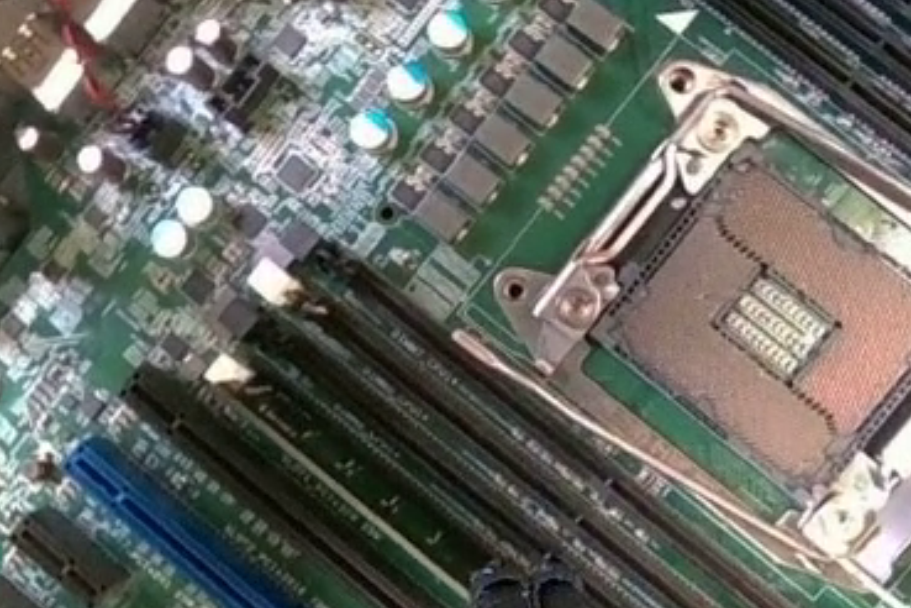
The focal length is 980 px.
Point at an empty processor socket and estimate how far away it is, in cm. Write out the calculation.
Pixel: (778, 325)
Edge pixels: (665, 240), (889, 411)
Size in pixels = √((889 − 665)² + (411 − 240)²) = 282 px
Real size ≈ 5.8 cm
Depth = focal length × real size / size in pixels = 980 × 5.8 / 282 = 20.2 cm
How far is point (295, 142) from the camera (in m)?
0.214
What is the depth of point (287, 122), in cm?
21.4
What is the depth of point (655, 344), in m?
0.203
